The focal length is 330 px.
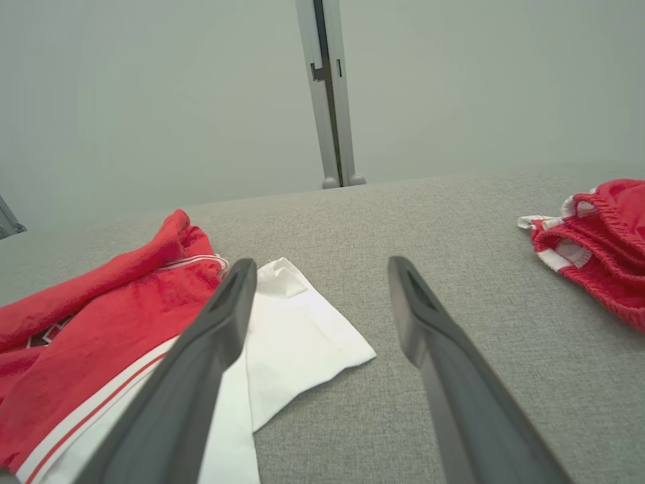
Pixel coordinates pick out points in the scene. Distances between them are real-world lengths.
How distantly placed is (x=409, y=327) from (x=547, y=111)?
33.56 inches

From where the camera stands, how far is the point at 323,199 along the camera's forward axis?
44.6 centimetres

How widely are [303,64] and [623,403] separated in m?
0.746

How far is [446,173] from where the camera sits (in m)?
0.819

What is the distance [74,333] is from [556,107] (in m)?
0.918

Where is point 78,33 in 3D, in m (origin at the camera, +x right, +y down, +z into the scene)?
(-0.543, -0.465, 0.693)

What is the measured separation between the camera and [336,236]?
0.348 meters

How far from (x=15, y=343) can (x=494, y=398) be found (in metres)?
0.351

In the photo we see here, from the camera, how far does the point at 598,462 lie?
160 mm

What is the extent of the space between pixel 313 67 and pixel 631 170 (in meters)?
0.586

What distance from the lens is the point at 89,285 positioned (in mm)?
252

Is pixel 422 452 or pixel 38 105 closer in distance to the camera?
pixel 422 452

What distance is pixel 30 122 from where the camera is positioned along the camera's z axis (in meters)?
0.801

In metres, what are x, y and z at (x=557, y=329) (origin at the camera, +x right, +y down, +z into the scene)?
(0.155, 0.058, 0.221)

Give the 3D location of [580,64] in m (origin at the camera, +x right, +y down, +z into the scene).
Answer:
(0.528, -0.363, 0.674)

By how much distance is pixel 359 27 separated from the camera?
0.671 meters

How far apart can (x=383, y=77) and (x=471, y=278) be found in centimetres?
58.9

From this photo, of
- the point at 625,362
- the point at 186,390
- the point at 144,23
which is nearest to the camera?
the point at 186,390

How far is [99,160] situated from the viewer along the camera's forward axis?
2.793 ft

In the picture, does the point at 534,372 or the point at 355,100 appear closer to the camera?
the point at 534,372

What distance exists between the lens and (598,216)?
25.0cm

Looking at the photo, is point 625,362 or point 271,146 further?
point 271,146

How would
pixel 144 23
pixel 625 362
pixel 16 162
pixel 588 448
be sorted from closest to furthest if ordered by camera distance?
pixel 588 448, pixel 625 362, pixel 144 23, pixel 16 162
